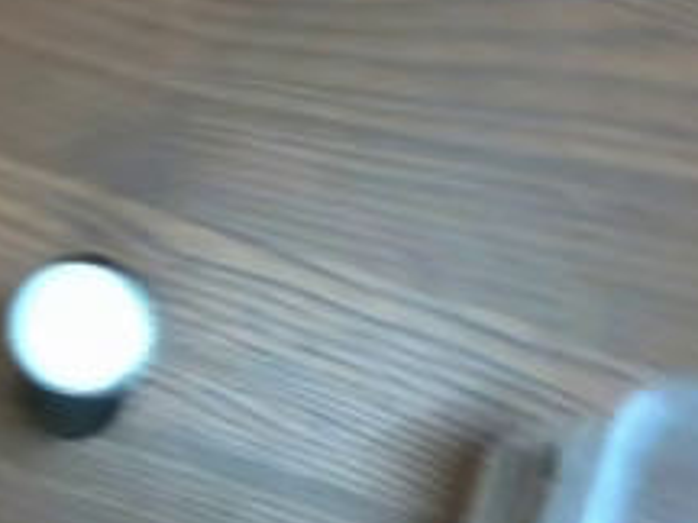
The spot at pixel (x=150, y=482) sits 33.4 cm from the camera.
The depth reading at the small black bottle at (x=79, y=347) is 23.1 cm.
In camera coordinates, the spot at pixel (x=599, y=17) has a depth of 40.0 cm.
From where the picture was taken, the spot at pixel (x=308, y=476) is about 34.7 cm away.
